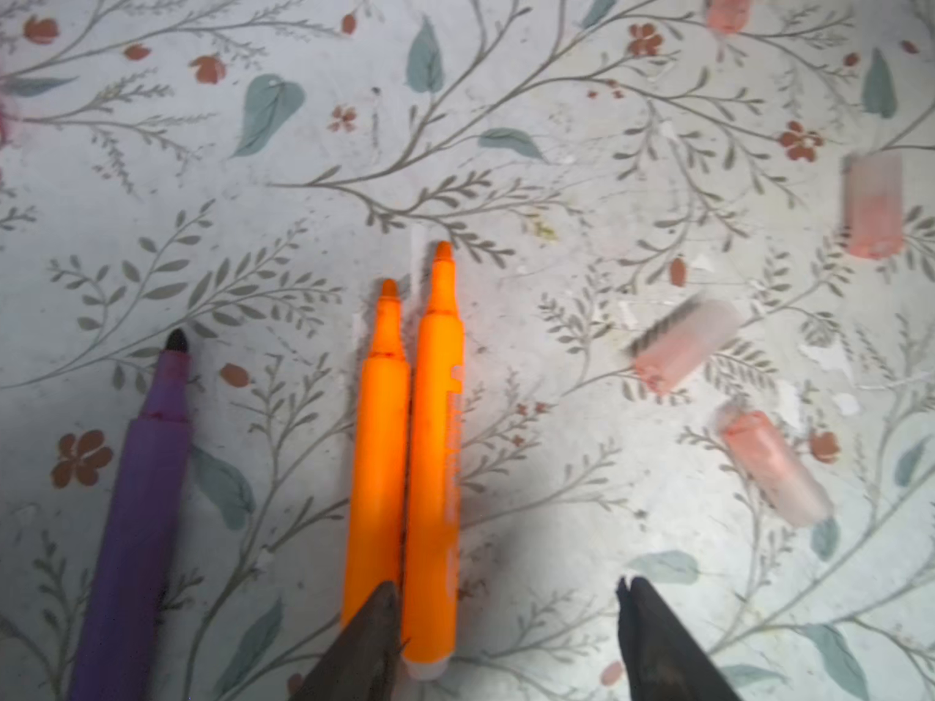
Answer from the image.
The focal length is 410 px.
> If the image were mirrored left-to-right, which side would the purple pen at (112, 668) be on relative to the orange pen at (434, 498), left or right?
Right
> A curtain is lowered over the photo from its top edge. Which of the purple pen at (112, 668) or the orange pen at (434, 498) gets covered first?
The orange pen
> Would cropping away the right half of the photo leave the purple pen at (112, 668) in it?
Yes
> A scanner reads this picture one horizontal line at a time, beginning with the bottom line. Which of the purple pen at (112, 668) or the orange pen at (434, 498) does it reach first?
The purple pen
